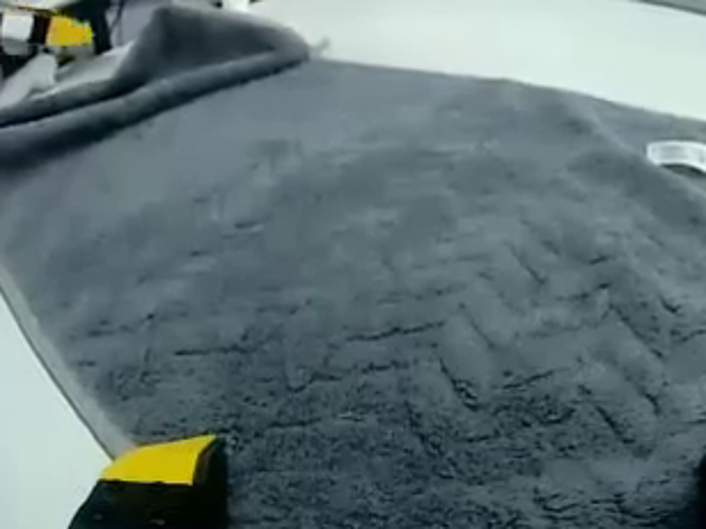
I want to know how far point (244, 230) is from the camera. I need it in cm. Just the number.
21.4

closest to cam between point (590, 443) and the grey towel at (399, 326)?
point (590, 443)

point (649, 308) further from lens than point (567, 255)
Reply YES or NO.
NO

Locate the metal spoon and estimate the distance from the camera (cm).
not visible

